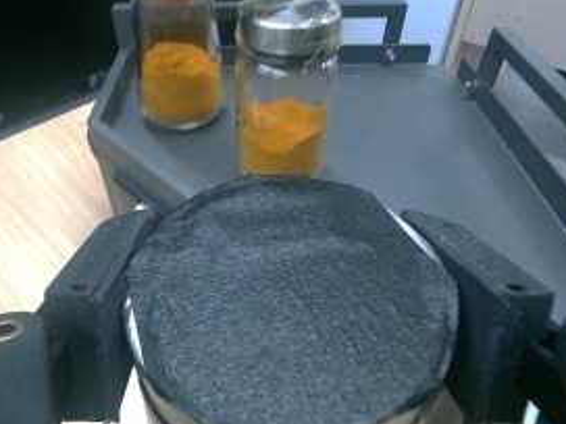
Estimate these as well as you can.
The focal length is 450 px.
am i right that the point at [402, 267] is further from camera than the point at [529, 127]
Reply YES or NO.
Answer:
NO
How far does the camera sit from the point at [423, 250]? Tell me briefly.
Answer:
The point at [423, 250] sits about 8.2 cm away.
Give the depth of the point at [471, 244] relative to the camera. Tell me briefly.
Answer:
Depth: 8.7 cm.
For this photo, is the point at [558, 362] or the point at [321, 221] closer to the camera? Tell me briefly.
Answer:
The point at [558, 362] is nearer.
